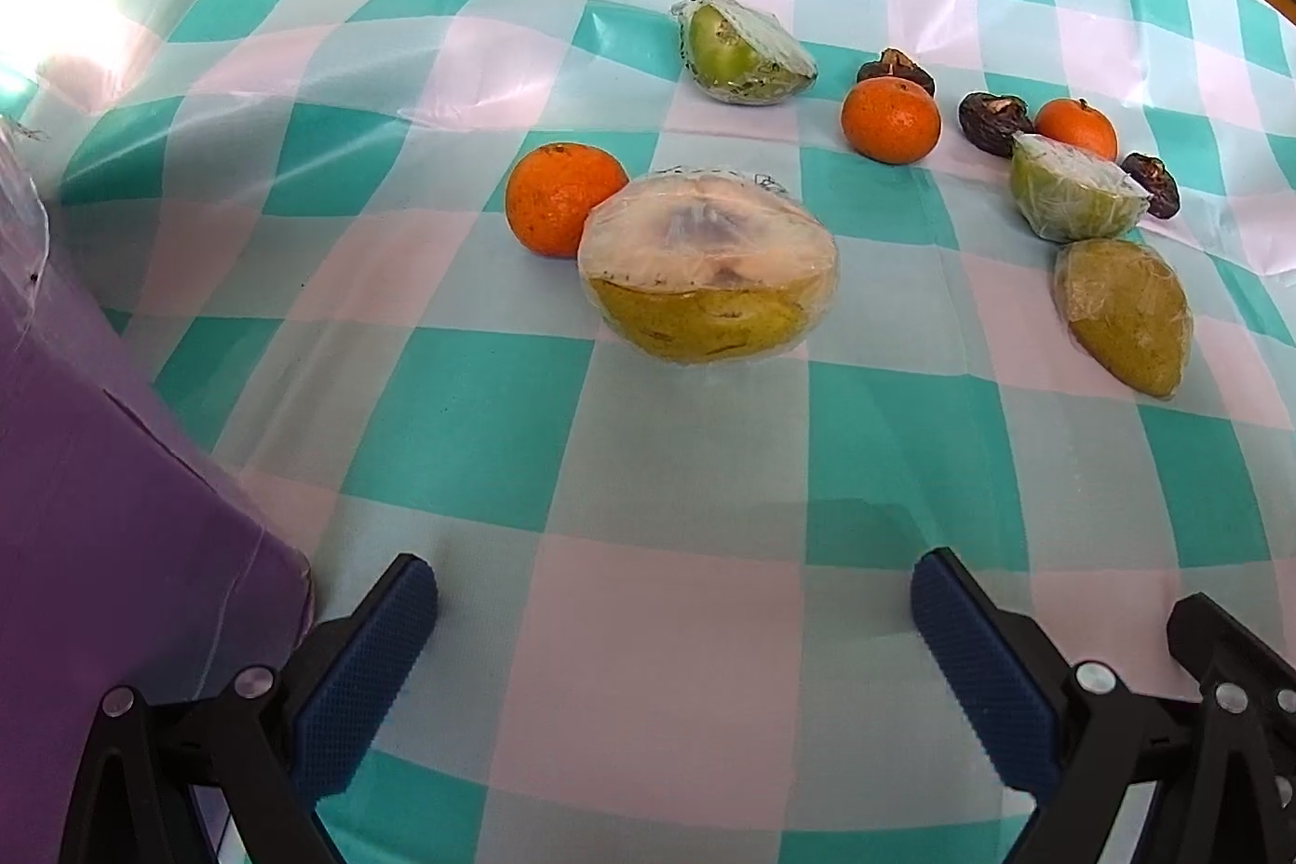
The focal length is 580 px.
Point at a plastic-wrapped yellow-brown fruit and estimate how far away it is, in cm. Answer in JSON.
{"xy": [706, 267], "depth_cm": 11.8}
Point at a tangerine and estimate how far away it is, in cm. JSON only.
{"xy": [556, 183], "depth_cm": 15.2}
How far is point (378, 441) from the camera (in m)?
0.14
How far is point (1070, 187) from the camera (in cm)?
15.5
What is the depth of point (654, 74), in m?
0.25
